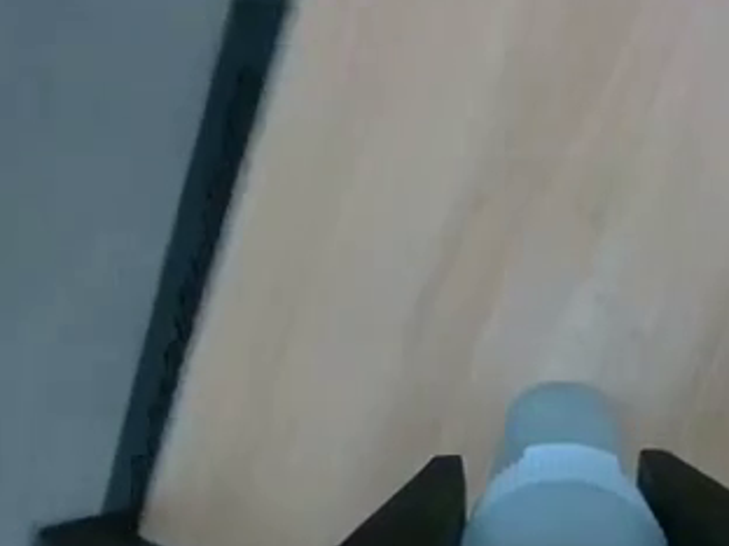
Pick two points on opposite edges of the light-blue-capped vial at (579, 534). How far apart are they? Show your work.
True size ≈ 2.2 cm
Edge pixels: (466, 534), (664, 534)
Size in the image = 664 - 466 = 198 px
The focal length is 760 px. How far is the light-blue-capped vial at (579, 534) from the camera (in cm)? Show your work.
Distance = focal length · true size / size in the image = 760 · 2.2 / 198 = 8.4 cm
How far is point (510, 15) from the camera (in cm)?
16.0
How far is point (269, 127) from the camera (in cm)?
17.3
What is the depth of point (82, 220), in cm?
106.2
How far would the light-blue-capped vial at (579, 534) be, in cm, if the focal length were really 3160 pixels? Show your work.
Distance = focal length · true size / size in the image = 3160 · 2.2 / 198 = 35.1 cm
